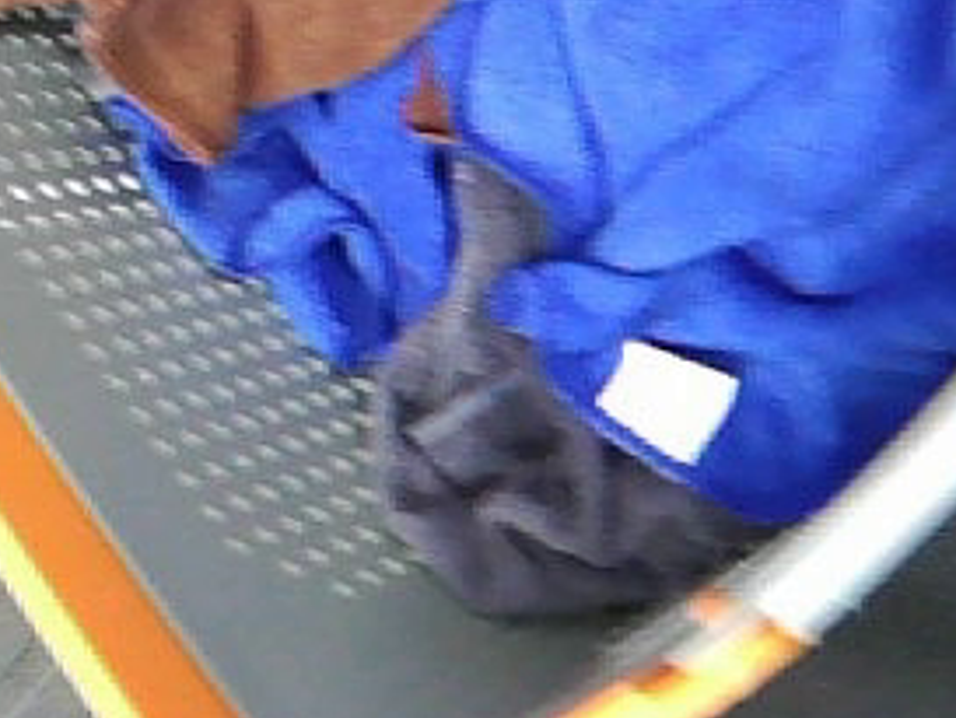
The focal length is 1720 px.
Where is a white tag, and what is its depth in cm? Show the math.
Location: (670, 397)
Edge pixels: (610, 371), (719, 426)
Apparent span = sqrt((719 - 610)^2 + (426 - 371)^2) = 122 px
Physical span ≈ 2.9 cm
Depth = focal length * physical span / apparent span = 1720 * 2.9 / 122 = 40.9 cm
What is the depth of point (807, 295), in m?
0.397
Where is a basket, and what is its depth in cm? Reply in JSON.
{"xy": [131, 495], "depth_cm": 39.6}
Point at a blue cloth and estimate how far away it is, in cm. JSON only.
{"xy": [828, 148], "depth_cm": 37.5}
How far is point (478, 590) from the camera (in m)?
0.429
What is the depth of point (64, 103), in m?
0.485
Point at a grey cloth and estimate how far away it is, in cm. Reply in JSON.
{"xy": [513, 478], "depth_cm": 43.6}
